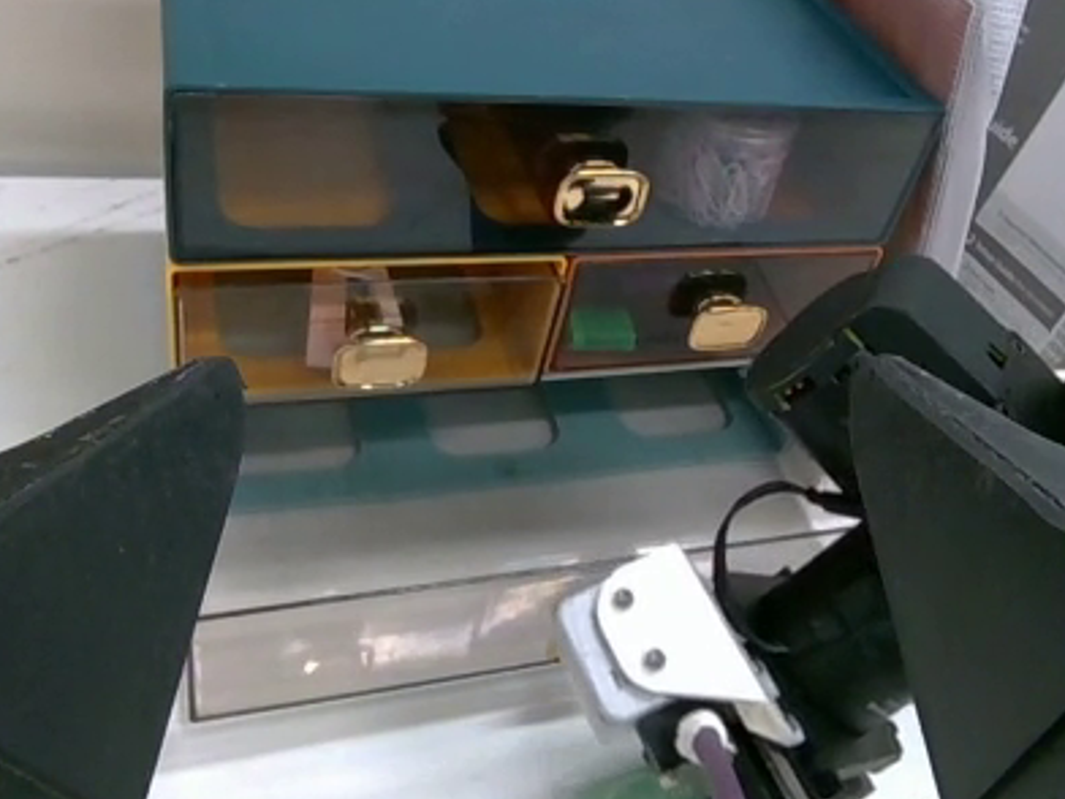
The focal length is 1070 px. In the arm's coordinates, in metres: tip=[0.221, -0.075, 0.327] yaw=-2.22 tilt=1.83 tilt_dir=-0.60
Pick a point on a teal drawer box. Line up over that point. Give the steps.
Teal drawer box: at (419, 69)
Spot straight below the gripper: below the picture
Gap right in the picture ~ -0.039 m
Gap up in the picture ~ 0.259 m
Picture right, in the arm's axes = (cos(yaw), sin(yaw)) = (cos(-2.22), sin(-2.22)) = (-0.605, -0.797)
Picture up, in the arm's axes = (-sin(yaw), cos(yaw)) = (0.797, -0.605)
Move = gap right * picture right + gap up * picture up = -0.039 * (-0.605, -0.797) + 0.259 * (0.797, -0.605) = (0.230, -0.126) m
Target = tip + move = (0.221, -0.075) + (0.230, -0.126) = (0.451, -0.201) m
Distance to move = sqrt(0.230**2 + (-0.126)**2) = 0.262 m
Lined up already (within 0.02 m)? 0.262 >= 0.02, so no
